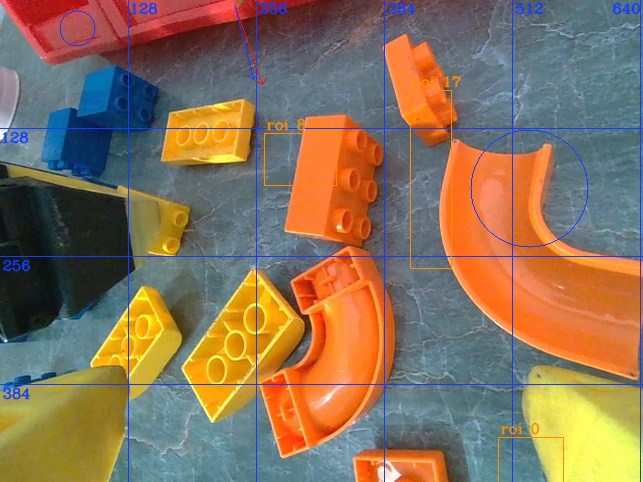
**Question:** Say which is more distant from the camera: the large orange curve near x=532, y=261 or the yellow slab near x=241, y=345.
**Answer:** I'd go with the yellow slab.

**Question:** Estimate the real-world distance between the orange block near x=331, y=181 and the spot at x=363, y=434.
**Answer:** Just about 10.3 centimeters.

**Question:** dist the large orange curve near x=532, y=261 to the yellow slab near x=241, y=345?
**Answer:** ~12.4 centimeters

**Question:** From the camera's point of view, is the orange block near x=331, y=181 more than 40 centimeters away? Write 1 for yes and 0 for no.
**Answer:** 0

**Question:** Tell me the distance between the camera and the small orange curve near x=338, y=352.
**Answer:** The small orange curve near x=338, y=352 sits about 15.7 centimeters away.

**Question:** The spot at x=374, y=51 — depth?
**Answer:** Somewhere near 18.6 centimeters.

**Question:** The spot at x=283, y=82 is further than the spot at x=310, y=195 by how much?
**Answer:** Close to 6.1 centimeters.

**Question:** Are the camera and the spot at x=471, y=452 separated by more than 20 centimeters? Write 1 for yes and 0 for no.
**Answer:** 0

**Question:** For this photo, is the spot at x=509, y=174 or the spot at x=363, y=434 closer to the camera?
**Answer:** Pretty sure it's the spot at x=509, y=174.

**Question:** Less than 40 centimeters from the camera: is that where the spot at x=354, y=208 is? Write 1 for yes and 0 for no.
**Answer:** 1

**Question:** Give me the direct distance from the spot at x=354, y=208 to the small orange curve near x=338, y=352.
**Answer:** approx 5.9 centimeters

